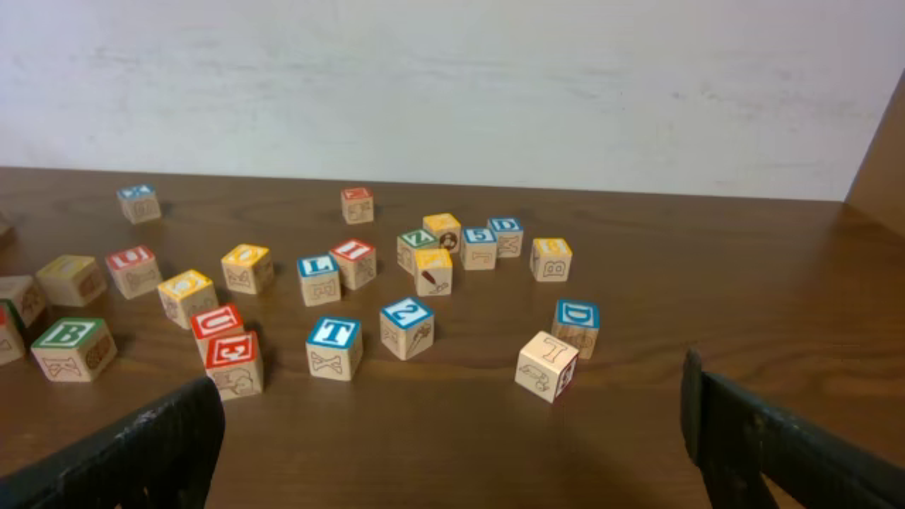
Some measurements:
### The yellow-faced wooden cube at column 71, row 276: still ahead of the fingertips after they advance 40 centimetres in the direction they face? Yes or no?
no

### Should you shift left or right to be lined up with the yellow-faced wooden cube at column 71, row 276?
left

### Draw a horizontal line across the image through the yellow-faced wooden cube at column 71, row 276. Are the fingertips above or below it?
below

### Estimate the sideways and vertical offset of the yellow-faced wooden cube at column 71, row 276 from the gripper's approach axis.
left by 29.9 centimetres, then down by 9.5 centimetres

